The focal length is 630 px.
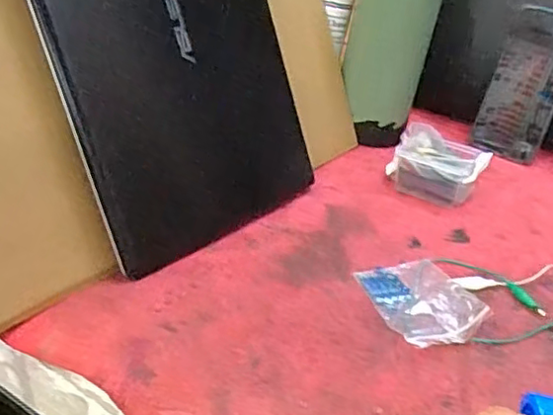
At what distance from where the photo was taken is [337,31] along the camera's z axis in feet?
2.31

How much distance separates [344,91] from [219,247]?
11.03 inches

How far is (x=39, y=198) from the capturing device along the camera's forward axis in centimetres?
43.1

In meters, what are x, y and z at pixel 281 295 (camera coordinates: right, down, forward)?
(0.004, 0.065, 0.467)

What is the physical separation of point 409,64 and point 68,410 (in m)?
0.49

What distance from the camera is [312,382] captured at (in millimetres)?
409

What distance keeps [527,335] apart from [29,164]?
37.2cm

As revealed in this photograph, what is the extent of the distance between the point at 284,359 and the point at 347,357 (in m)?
0.05

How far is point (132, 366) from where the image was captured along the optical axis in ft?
1.25

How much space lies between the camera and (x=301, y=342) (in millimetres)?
437

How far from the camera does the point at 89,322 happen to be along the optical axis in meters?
0.41

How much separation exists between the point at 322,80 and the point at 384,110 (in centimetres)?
8.9

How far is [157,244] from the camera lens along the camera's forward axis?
494 millimetres

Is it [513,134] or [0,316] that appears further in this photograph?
[513,134]

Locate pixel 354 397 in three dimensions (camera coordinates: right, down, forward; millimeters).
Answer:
(50, 122, 406)

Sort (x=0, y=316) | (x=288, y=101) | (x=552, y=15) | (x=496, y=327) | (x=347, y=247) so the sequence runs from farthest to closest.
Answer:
(x=552, y=15), (x=288, y=101), (x=347, y=247), (x=496, y=327), (x=0, y=316)

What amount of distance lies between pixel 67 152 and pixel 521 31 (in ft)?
1.76

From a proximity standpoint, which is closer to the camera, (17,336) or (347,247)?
(17,336)

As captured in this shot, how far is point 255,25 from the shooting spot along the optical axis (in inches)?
22.77

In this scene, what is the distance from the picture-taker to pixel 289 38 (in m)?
0.60

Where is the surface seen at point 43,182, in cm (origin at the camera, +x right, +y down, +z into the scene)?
(-15.9, -1.7, 43.3)

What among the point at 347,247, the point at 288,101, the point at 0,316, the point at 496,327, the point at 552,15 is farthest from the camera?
the point at 552,15

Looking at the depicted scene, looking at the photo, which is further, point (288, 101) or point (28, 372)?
point (288, 101)
